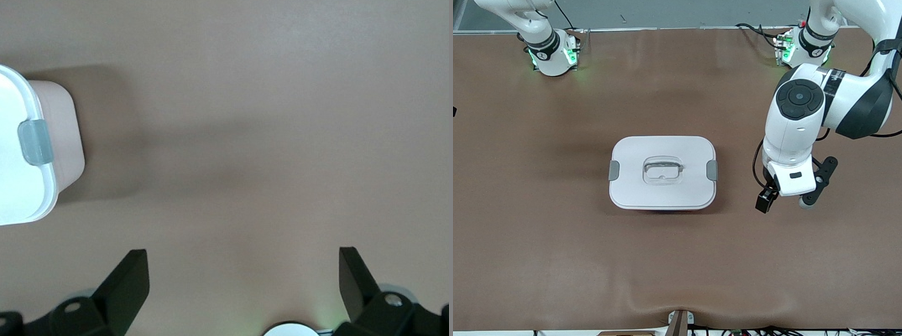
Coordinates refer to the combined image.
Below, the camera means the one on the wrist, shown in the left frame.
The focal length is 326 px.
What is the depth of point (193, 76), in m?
0.592
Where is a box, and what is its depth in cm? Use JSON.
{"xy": [45, 154], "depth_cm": 46.7}
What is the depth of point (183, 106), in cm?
60.2
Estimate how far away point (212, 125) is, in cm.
60.9
